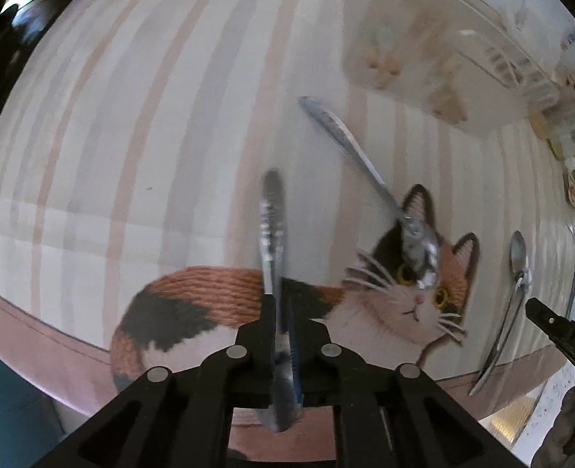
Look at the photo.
Depth comparison between the surface at (464, 210) and the surface at (134, 141): which is farther? Format: JSON
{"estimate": "surface at (464, 210)"}
Need to know the nearer one: the surface at (409, 90) or the surface at (254, 296). Format: JSON
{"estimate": "surface at (254, 296)"}
How far is the surface at (134, 141) away from the surface at (415, 46)? In cm, please. Roughly is fine. Format: JSON
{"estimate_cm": 24}
What's the spatial distance between the surface at (464, 210) and the surface at (441, 382)? In cm, please. Roughly is fine. Format: JSON
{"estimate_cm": 14}
What's the depth to the surface at (441, 382)? In cm, please. Roughly is fine. Format: JSON
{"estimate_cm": 15}
